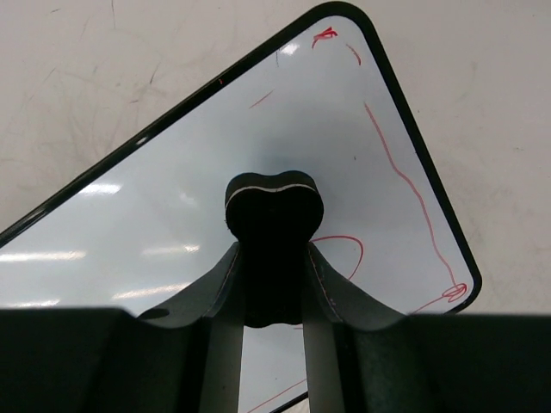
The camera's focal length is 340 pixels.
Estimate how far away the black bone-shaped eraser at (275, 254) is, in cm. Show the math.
Physical span ~ 6.4 cm
Endpoints: (272, 175), (278, 321)
Apparent span = sqrt((278 - 272)**2 + (321 - 175)**2) = 146 px
Distance = focal length * physical span / apparent span = 340 * 6.4 / 146 = 14.9 cm
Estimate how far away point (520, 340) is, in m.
0.033
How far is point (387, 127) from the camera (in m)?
0.173
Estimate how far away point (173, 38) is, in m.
0.337
